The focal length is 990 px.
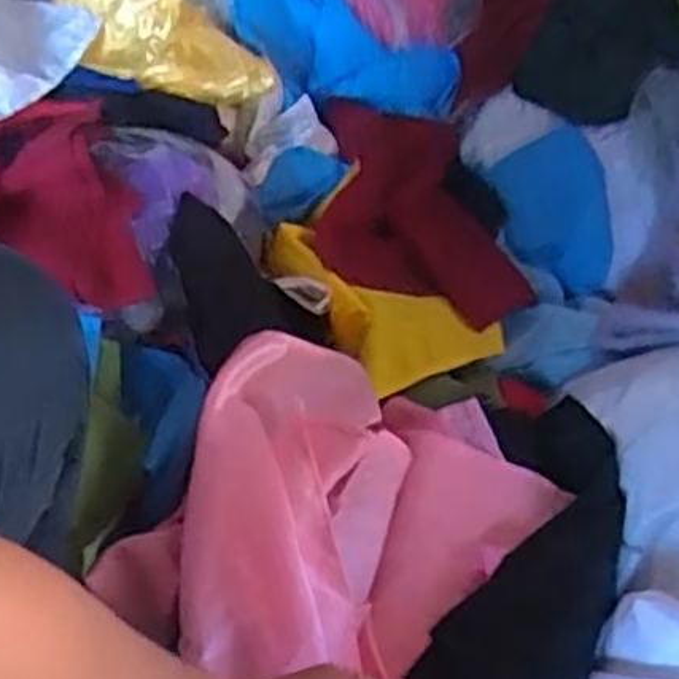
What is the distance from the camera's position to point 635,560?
2.463ft

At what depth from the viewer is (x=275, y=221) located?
1016 millimetres

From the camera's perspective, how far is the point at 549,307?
99.9 centimetres

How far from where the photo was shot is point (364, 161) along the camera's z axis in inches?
43.40

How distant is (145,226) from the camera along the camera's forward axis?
839mm

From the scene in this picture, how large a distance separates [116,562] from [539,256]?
55.3 cm

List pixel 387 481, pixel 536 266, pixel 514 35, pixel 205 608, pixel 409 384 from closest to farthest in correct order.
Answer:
pixel 205 608
pixel 387 481
pixel 409 384
pixel 536 266
pixel 514 35

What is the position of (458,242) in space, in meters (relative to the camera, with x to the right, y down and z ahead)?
(0.119, -0.097, 1.049)

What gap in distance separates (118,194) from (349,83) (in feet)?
1.22

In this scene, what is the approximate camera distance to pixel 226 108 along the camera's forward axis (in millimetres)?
1057

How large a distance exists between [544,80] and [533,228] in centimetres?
18.3

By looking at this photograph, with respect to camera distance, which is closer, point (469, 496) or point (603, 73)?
point (469, 496)

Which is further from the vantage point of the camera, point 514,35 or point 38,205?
point 514,35

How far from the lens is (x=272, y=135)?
1076 millimetres

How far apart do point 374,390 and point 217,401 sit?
0.538 ft

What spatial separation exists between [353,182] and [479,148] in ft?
0.49

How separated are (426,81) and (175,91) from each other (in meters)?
0.28

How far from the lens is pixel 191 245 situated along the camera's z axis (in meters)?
0.84

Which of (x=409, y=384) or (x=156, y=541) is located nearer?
(x=156, y=541)

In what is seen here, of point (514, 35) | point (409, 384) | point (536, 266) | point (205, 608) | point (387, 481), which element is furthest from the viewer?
point (514, 35)

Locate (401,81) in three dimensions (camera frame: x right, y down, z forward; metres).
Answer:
(0.065, -0.280, 1.134)

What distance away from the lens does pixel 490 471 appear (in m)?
0.78

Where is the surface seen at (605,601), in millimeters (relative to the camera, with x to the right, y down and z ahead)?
(179, 178, 683)
